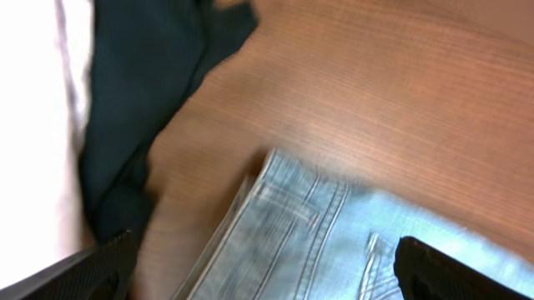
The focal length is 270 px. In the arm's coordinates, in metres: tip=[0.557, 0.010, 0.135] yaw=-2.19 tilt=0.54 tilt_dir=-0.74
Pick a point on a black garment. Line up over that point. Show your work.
Black garment: at (163, 38)
Spot straight below the gripper: (254, 203)
Gap right in the image ~ -0.072 m
Gap up in the image ~ 0.125 m
Image right, in the arm's axes = (cos(yaw), sin(yaw)) = (cos(-2.19), sin(-2.19)) = (-0.580, -0.814)
Image up, in the arm's axes = (-sin(yaw), cos(yaw)) = (0.814, -0.580)
Move = gap right * image right + gap up * image up = -0.072 * (-0.580, -0.814) + 0.125 * (0.814, -0.580) = (0.144, -0.014) m
Target = tip + move = (0.557, 0.010) + (0.144, -0.014) = (0.701, -0.004) m
Distance to move = sqrt(0.144**2 + (-0.014)**2) = 0.145 m
Lined up before the move (within 0.02 m)? 0.145 >= 0.02, so no
